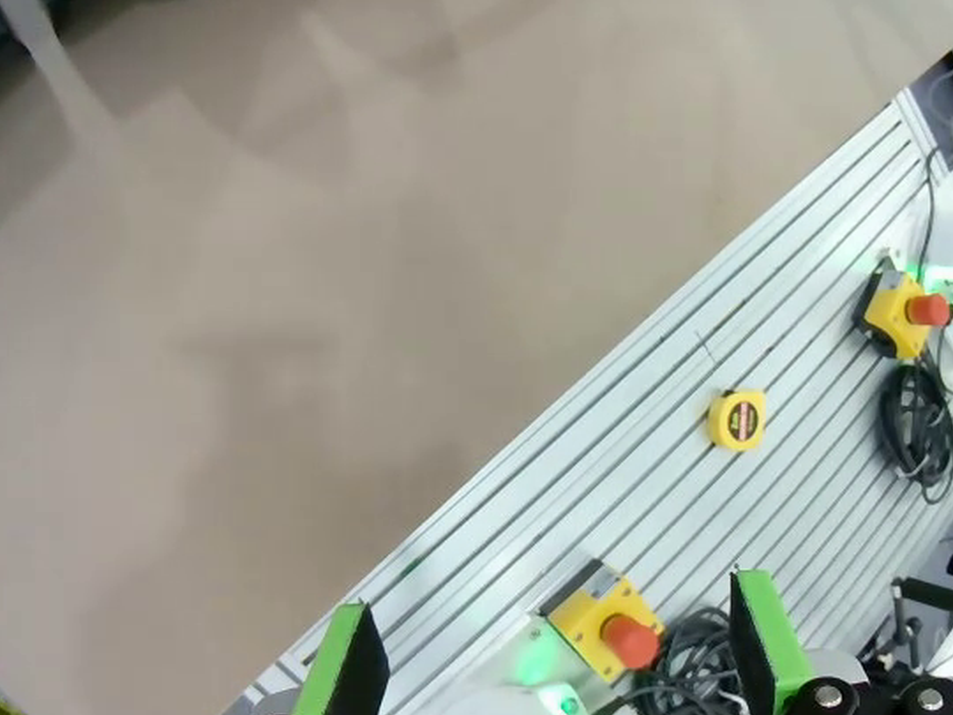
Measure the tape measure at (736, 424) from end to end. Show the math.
Actual size: about 5.9 cm
Endpoints: (736, 391), (736, 451)
Size in the image = 451 - 391 = 60 px
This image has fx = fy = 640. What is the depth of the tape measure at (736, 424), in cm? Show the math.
Depth = focal length * actual size / size in the image = 640 * 5.9 / 60 = 62.9 cm
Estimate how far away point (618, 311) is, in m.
0.418
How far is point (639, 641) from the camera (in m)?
0.502
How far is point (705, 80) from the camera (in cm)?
42.6
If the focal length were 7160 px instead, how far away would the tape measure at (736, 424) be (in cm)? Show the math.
Depth = focal length * actual size / size in the image = 7160 * 5.9 / 60 = 704.1 cm
